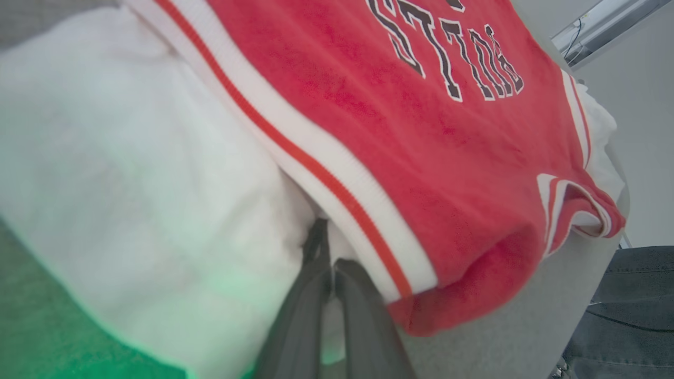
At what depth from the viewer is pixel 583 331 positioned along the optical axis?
0.665 m

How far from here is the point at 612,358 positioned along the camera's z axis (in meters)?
0.590
